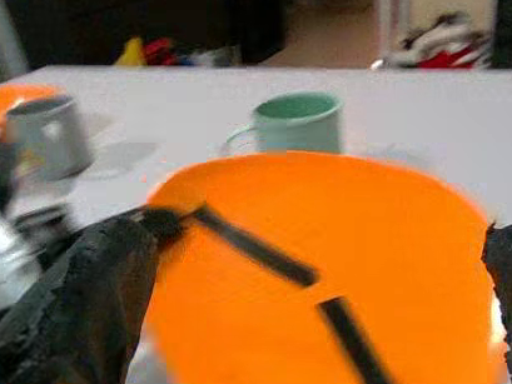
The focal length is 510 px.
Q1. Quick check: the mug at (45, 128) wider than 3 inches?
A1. No

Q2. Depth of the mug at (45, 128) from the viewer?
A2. Roughly 21.8 inches.

